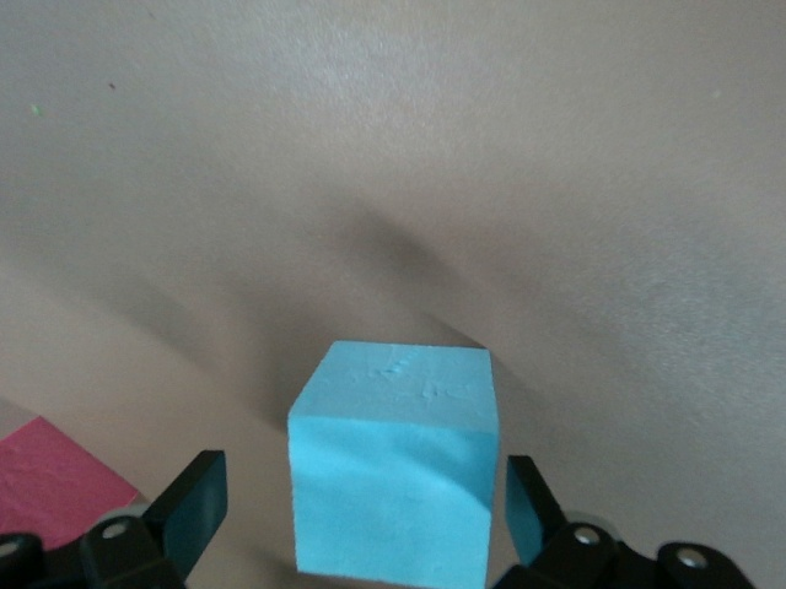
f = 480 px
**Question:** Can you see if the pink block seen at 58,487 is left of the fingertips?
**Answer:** yes

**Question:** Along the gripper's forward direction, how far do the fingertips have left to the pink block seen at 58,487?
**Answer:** 4.0cm

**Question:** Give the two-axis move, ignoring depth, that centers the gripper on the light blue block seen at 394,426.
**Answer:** 1.0cm right and 2.9cm up

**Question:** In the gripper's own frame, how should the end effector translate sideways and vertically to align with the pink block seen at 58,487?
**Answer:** 13.8cm left and 2.3cm down

